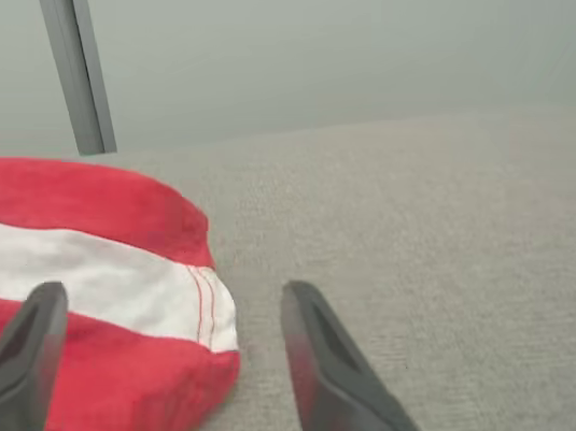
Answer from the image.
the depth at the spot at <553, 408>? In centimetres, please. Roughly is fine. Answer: 20 cm.
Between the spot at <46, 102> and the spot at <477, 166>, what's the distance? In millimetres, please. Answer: 554 mm.
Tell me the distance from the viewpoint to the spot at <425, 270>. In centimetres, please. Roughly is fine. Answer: 27 cm.
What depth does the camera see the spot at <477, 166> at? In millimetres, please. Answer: 373 mm.
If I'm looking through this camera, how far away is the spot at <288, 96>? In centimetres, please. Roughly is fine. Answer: 72 cm.
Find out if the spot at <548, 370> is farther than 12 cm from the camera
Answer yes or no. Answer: Yes.
